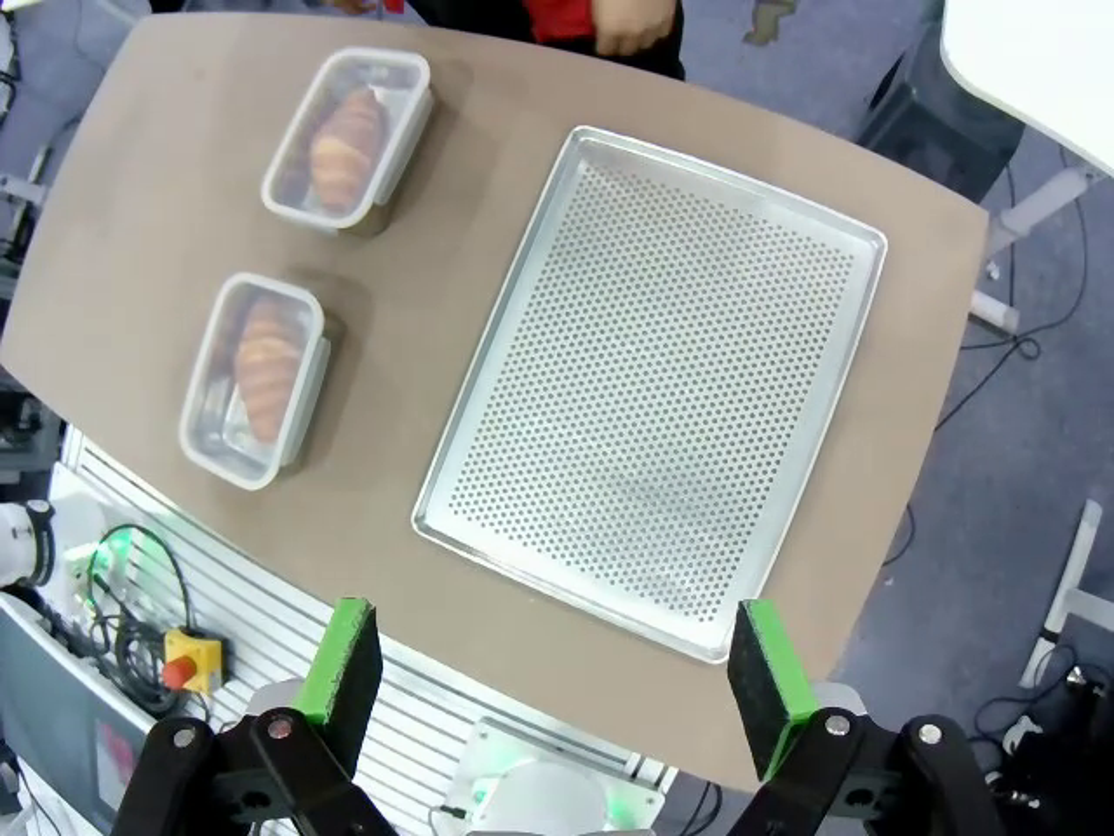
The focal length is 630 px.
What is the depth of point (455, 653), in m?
0.561
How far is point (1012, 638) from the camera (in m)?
1.251
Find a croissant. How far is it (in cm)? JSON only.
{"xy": [345, 147], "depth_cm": 57.5}
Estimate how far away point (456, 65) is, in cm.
58.1
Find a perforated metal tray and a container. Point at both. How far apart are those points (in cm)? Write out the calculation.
Perforated metal tray: pixel (632, 439), depth ≈ 53.8 cm
Container: pixel (361, 117), depth ≈ 59.0 cm
Gap in the image plane ≈ 43.5 cm
Depth gap = 59.0 − 53.8 = 5.2 cm
Distance = √(gap in the image plane² + depth gap²) = √(43.5² + 5.2²) = 43.8 cm
